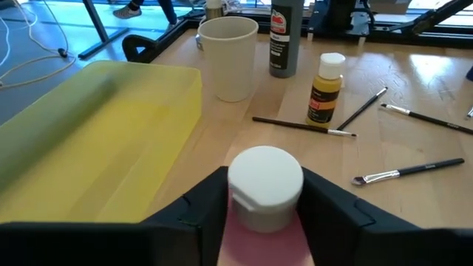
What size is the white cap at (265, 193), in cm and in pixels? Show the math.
Real span ≈ 3.3 cm
Endpoints: (265, 145), (265, 233)
Span in the image = 233 - 145 = 88 px
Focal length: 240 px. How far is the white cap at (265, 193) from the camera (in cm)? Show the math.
Distance from the camera = focal length * real span / span in the image = 240 * 3.3 / 88 = 9.0 cm
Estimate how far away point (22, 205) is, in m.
0.266
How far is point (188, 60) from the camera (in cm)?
49.6
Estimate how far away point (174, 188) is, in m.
0.276
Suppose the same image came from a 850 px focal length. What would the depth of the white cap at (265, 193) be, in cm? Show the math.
Distance from the camera = focal length * real span / span in the image = 850 * 3.3 / 88 = 31.9 cm
